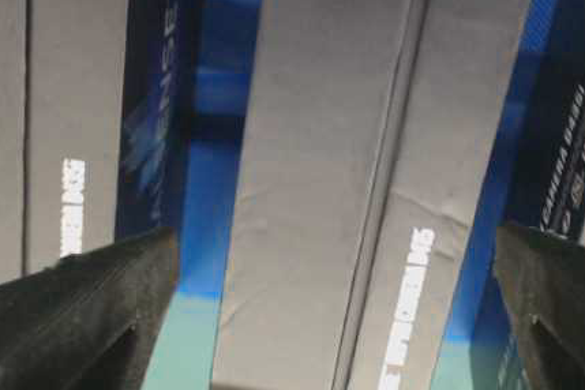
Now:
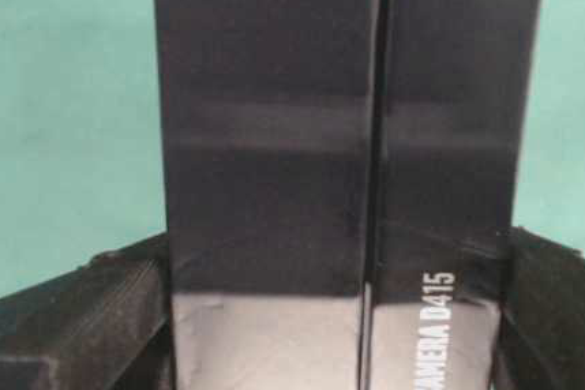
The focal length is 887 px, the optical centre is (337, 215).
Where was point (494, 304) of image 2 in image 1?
moved
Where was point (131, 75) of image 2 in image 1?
out of view
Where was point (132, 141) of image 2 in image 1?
out of view
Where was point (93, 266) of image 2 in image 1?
on the gripper
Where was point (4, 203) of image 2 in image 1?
out of view
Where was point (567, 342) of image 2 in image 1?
on the gripper
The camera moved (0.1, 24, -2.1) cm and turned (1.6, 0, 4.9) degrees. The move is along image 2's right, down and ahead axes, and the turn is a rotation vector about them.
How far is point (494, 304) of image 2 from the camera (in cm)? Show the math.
In image 1: it moved, so can't triangulate
Estimated depth ≈ 13.3 cm
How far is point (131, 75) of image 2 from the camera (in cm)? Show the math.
In image 1: out of view, so can't triangulate
Estimated depth ≈ 42.5 cm
